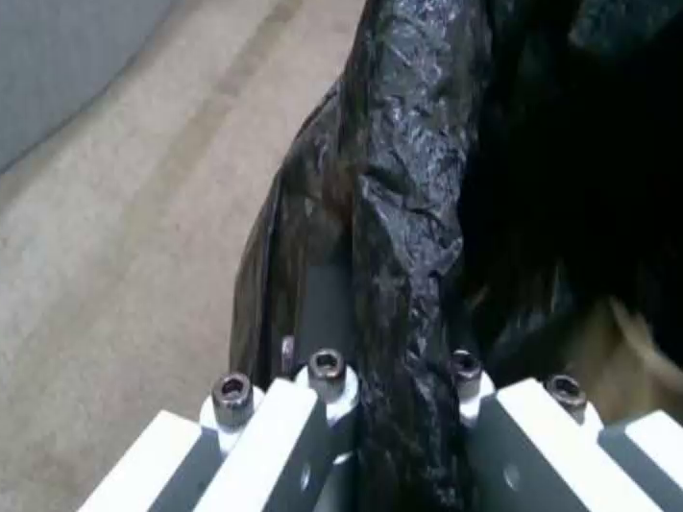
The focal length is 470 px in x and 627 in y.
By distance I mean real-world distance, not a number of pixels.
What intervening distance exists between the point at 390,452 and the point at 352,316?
28mm

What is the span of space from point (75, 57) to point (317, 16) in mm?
430

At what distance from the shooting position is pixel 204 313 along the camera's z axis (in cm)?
44.5

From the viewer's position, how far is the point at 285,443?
0.081 m

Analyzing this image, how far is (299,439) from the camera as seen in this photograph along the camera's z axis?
0.271 ft

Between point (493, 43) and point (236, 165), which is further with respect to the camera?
point (236, 165)

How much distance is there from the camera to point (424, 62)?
0.380 ft

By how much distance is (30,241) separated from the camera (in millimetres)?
457

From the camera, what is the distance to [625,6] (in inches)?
6.38

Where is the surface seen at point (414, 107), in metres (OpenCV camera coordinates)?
(0.017, -0.027, 0.113)

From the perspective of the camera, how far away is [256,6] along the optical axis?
0.831 metres

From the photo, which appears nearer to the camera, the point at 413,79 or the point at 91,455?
the point at 413,79

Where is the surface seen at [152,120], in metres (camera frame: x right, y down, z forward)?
(-0.245, -0.131, 0.596)

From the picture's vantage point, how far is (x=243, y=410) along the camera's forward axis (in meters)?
0.093

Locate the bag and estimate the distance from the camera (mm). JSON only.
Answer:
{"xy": [421, 137], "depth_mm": 111}

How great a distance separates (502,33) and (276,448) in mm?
114

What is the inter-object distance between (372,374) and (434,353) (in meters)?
0.013

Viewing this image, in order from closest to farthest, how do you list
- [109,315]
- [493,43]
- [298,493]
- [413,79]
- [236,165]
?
[298,493], [413,79], [493,43], [109,315], [236,165]
